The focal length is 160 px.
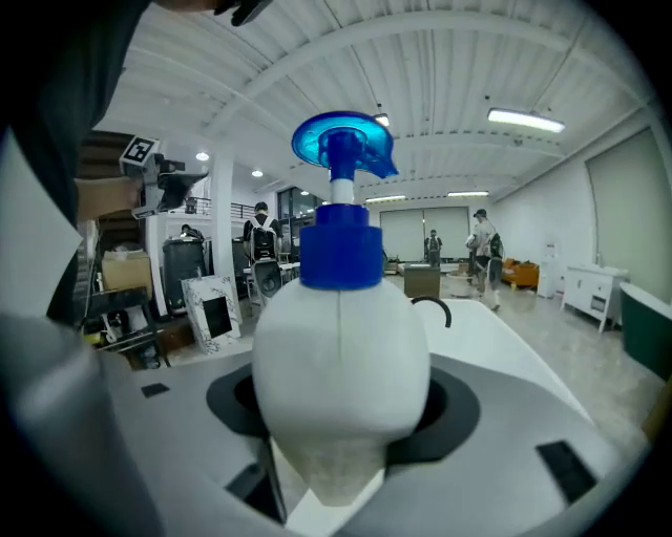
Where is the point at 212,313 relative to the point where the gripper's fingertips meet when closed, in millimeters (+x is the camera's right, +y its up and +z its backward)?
(-1326, -417, -1295)

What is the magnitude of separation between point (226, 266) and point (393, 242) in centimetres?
557.2

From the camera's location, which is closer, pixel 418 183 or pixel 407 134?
pixel 407 134

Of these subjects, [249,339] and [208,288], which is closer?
[208,288]

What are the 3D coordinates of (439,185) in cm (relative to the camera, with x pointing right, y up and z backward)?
(291.8, 241.8, -380.5)

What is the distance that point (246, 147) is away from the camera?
208.1 cm

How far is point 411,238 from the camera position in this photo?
18.498ft

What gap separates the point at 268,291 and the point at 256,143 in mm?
2387

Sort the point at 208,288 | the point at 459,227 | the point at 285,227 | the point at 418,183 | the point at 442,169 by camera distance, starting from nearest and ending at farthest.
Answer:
1. the point at 208,288
2. the point at 442,169
3. the point at 418,183
4. the point at 459,227
5. the point at 285,227

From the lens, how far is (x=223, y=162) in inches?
68.94

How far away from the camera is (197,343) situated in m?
1.451

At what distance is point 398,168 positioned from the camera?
313.3cm

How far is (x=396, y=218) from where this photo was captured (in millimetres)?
5795

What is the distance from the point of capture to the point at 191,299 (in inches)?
48.75

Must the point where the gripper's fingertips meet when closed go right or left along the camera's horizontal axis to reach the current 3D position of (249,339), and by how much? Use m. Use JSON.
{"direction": "left", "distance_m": 1.075}

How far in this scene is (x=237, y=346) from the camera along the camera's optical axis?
4.980ft

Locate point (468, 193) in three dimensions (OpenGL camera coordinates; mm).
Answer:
(3527, 2039, -3326)

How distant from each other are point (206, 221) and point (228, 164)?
6637mm

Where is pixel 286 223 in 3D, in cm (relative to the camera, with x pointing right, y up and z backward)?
(-309.2, 269.3, -903.5)

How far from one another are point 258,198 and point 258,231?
30.306 ft

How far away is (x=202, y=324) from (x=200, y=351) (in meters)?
0.388

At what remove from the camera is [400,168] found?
313.5 cm

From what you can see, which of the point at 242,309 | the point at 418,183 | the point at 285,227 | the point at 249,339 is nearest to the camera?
the point at 249,339

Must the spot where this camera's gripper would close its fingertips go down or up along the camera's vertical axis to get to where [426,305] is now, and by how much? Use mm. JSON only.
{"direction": "down", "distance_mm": 241}

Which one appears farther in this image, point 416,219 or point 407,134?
point 416,219

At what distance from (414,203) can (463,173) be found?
2.479 m

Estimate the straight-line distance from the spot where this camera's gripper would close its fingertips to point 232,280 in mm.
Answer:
2443
